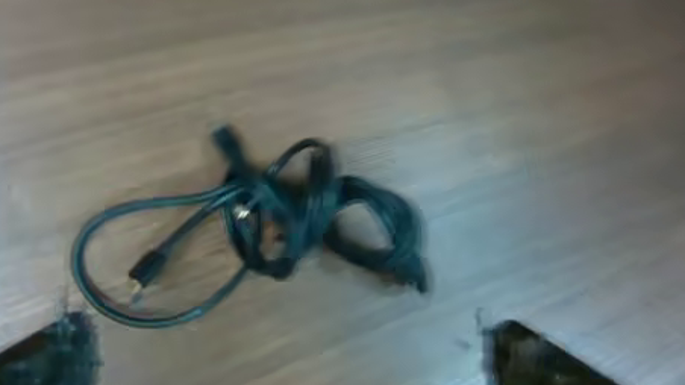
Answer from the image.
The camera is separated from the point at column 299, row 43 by 37.1 cm.
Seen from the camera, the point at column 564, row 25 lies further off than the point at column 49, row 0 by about 19.3 cm.
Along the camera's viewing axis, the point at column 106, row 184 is 30.4 cm out.
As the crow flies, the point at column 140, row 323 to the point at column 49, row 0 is 21.8 cm.
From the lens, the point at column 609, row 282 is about 47.6 cm away.
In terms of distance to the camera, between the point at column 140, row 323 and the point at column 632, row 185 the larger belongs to the point at column 632, row 185.
